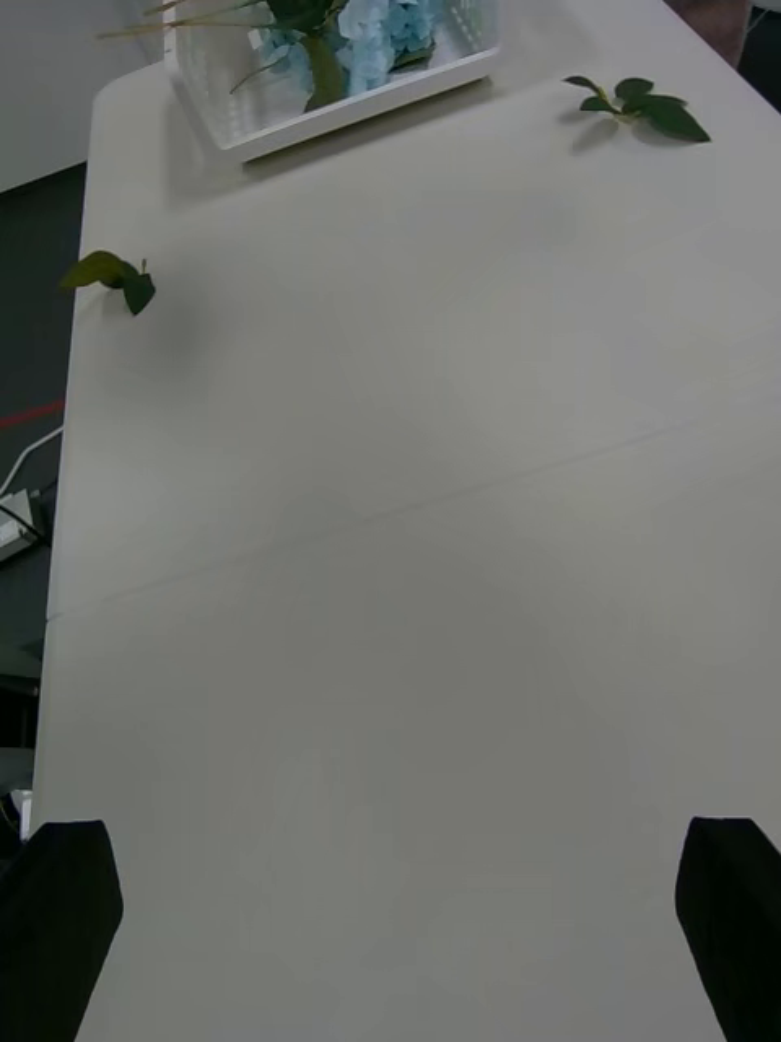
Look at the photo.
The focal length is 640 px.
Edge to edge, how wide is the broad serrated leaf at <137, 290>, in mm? I'd estimate 33 mm.
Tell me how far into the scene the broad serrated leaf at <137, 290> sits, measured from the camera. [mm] It's about 675 mm away.
